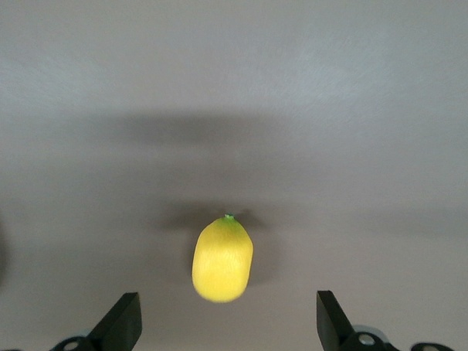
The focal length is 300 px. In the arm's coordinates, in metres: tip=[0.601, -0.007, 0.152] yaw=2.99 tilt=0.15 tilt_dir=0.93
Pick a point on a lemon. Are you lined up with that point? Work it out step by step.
Lemon: pixel (223, 259)
Where the gripper would land: (248, 206)
Offset right in the image ~ -0.019 m
Offset up in the image ~ -0.032 m
Image right, in the arm's axes = (cos(yaw), sin(yaw)) = (cos(2.99), sin(2.99)) = (-0.989, 0.151)
Image up, in the arm's axes = (-sin(yaw), cos(yaw)) = (-0.151, -0.989)
Move = offset right * image right + offset up * image up = -0.019 * (-0.989, 0.151) + (-0.032) * (-0.151, -0.989) = (0.024, 0.029) m
Goal = tip + move = (0.601, -0.007) + (0.024, 0.029) = (0.625, 0.022) m
Distance to move = sqrt(0.024**2 + 0.029**2) = 0.038 m
Lined up (within 0.02 m)? 0.038 >= 0.02, so no
